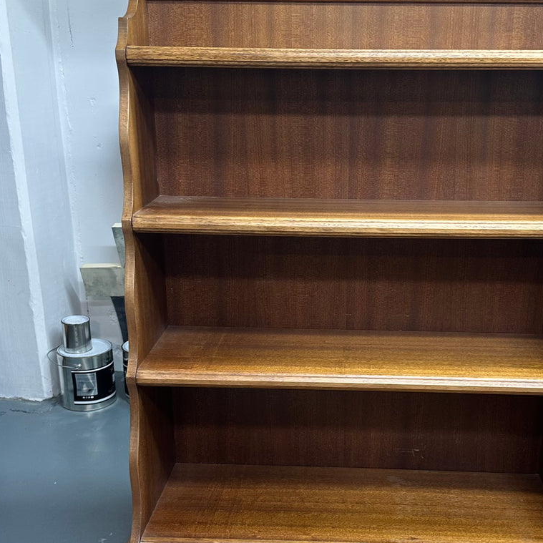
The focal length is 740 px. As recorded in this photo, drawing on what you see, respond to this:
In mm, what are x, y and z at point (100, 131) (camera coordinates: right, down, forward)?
(-749, -611, 3378)

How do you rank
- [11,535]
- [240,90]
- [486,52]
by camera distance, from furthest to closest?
[11,535] → [240,90] → [486,52]

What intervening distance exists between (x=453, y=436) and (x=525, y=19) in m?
1.06

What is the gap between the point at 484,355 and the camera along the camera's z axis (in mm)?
1715

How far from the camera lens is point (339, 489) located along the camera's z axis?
1.91 meters

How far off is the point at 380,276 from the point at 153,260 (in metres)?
0.57

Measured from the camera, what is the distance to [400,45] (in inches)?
68.3

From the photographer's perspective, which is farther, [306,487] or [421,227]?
[306,487]

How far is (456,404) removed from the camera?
192cm

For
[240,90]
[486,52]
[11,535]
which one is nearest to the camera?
[486,52]

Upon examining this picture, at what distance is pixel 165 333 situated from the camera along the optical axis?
1.92m

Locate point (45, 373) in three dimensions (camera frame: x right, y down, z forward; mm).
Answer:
(-995, 455, 3319)

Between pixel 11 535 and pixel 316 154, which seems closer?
pixel 316 154

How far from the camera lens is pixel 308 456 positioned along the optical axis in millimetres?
2023

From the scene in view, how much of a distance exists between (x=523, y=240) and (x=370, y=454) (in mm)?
710

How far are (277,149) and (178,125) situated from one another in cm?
25

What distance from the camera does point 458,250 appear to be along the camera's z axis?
1.82m

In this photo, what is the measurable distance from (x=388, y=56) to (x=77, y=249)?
2.35m

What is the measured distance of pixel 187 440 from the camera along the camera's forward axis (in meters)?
2.05

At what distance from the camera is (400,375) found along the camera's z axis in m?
1.61

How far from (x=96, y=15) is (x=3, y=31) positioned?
0.42 meters

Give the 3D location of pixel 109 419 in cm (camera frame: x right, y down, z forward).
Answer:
(-69, 63, 316)
